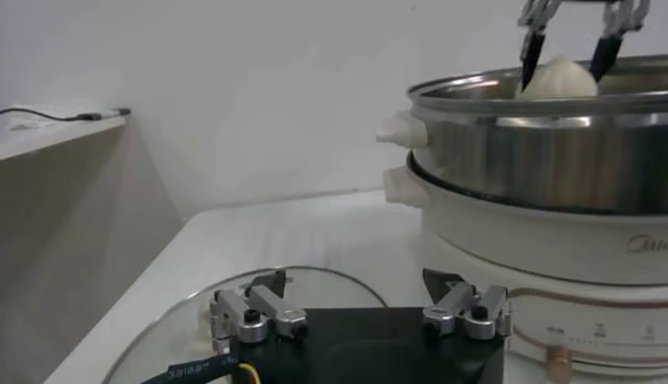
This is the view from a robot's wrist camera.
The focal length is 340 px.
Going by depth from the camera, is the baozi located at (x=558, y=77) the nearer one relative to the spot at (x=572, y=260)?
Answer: no
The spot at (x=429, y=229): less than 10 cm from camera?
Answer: no
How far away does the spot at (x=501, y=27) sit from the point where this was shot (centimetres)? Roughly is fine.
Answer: 60 cm
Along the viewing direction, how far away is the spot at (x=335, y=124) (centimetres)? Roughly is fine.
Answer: 66 cm
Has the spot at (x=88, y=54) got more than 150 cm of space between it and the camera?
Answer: no
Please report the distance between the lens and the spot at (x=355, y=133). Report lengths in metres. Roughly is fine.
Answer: 0.67 m
